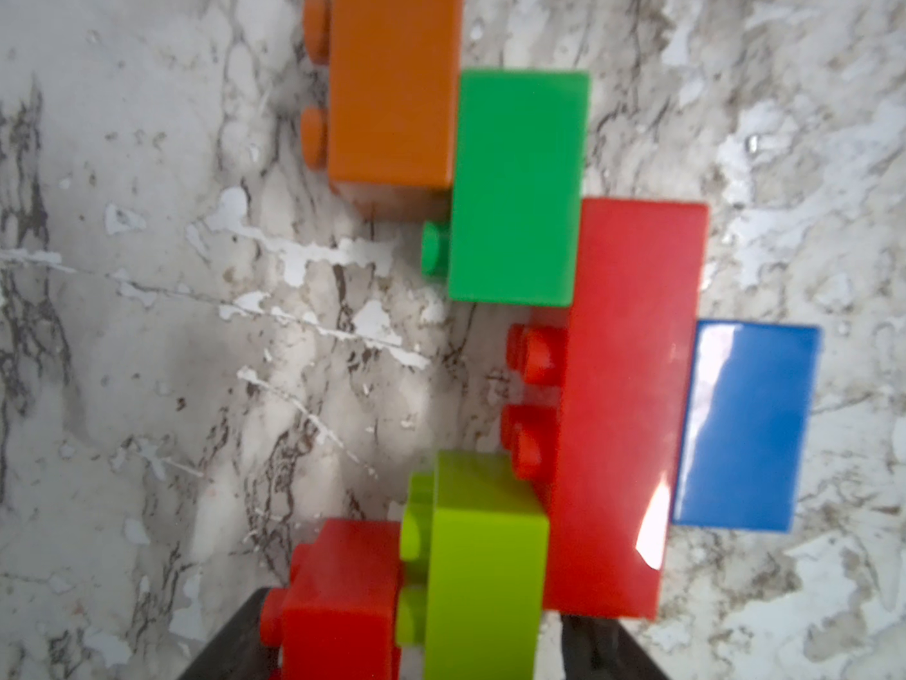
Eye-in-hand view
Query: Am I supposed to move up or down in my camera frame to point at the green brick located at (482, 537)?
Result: Up
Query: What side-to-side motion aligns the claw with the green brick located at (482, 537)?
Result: 1.0 cm right
